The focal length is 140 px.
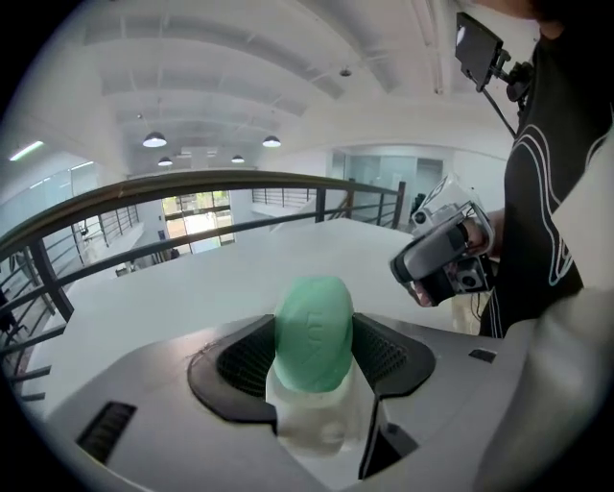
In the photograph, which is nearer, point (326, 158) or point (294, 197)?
point (326, 158)

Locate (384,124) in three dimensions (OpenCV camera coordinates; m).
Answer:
(2.203, -3.594, 3.272)

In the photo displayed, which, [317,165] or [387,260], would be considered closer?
[387,260]

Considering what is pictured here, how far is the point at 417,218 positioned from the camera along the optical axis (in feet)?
0.63

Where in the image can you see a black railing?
(144,187)

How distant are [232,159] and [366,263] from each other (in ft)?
27.23

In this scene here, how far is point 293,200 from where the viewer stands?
7.06m

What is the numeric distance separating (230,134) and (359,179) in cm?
638.5

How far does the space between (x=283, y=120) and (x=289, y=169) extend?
219.1 centimetres

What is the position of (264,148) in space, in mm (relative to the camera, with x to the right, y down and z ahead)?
(-2409, -5154, 6668)

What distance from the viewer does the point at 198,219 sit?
6304 mm

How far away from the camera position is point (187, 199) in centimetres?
591.7

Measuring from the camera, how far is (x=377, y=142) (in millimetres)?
3639

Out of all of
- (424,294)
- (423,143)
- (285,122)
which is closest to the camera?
(424,294)

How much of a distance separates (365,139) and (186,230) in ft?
28.31

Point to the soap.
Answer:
[314,331]

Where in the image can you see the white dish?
[316, 419]

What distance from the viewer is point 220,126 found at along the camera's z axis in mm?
4463

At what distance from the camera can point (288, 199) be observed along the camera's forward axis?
284.26 inches

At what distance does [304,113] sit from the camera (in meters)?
4.64
